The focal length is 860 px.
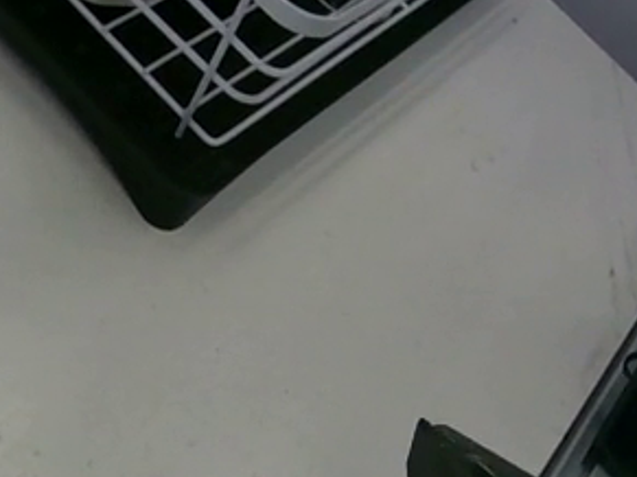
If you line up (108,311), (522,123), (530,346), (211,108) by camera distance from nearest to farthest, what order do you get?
(108,311)
(211,108)
(530,346)
(522,123)

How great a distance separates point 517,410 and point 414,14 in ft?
0.843

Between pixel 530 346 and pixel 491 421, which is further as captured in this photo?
pixel 530 346

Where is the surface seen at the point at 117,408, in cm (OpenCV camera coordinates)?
(-9.3, 7.8, 38.2)

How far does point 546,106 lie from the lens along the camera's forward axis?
677 millimetres

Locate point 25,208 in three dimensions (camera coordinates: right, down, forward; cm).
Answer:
(-14.6, -1.5, 41.3)

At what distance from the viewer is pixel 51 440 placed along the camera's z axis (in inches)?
14.11

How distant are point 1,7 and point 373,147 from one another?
243mm

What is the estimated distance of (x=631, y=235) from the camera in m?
0.646

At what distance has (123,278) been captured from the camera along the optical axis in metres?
0.420

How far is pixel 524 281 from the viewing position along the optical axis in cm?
56.4

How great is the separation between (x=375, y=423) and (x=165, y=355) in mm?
119

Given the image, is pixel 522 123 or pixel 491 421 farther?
pixel 522 123

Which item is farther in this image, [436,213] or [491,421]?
[436,213]

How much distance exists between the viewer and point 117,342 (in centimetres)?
39.9

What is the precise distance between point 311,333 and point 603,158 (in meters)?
0.323

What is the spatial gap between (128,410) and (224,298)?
8.6cm

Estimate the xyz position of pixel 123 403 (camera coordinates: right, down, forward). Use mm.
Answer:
(-91, 77, 385)

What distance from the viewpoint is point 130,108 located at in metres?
0.429

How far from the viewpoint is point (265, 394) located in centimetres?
42.6

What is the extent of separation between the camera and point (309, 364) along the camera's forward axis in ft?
1.473

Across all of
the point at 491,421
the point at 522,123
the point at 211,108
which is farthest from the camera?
the point at 522,123

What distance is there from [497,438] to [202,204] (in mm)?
211
